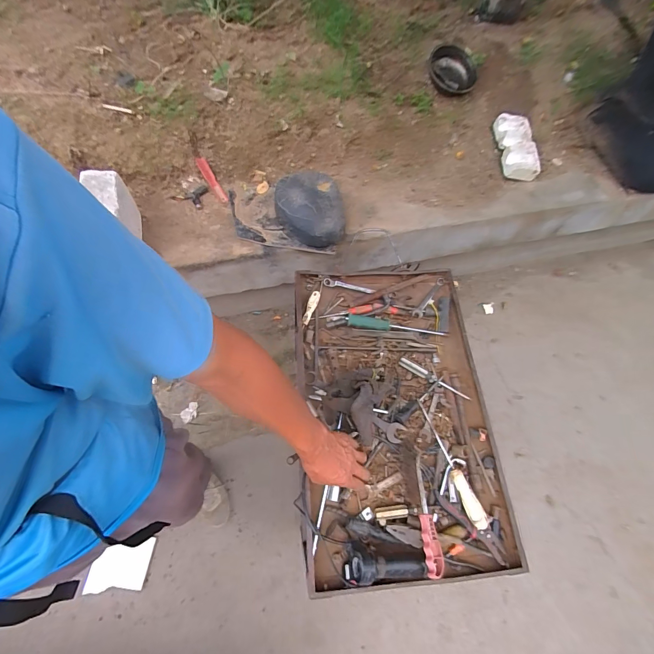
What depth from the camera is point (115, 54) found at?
135.3 cm

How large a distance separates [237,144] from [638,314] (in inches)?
81.89

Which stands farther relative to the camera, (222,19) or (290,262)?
(222,19)

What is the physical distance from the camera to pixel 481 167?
57.39 inches

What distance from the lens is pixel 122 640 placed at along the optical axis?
1045 mm

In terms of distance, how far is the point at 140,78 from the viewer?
4.297 feet

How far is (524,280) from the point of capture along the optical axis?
1.77 meters

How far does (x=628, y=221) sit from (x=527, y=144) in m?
0.67

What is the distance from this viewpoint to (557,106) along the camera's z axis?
1.58m

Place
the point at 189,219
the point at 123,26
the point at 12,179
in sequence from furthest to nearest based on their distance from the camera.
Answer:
1. the point at 123,26
2. the point at 189,219
3. the point at 12,179

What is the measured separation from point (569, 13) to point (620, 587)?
2535 millimetres

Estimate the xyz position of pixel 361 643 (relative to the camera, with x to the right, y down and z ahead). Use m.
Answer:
(0.111, 1.016, 1.089)

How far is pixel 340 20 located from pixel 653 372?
7.222 feet

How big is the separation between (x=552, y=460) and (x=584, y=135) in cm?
146.3

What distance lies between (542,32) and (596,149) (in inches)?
24.42

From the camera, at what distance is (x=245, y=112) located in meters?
1.33

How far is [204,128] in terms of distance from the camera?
4.168 feet

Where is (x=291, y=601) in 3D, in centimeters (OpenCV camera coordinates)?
(-11.6, 89.7, 110.8)

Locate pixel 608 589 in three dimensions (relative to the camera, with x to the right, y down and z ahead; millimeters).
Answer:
(1009, 941, 1215)

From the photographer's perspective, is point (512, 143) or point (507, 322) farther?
point (507, 322)

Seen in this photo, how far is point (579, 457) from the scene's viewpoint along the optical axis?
4.579 ft

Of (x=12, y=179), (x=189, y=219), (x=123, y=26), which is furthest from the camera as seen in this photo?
(x=123, y=26)

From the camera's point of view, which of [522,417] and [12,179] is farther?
[522,417]
